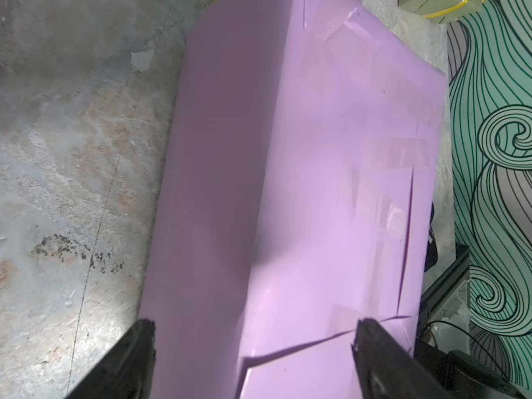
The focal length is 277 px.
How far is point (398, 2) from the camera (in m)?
0.41
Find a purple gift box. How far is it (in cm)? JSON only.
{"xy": [292, 176], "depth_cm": 12.4}
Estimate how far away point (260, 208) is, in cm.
11.7
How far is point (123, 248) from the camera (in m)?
0.21
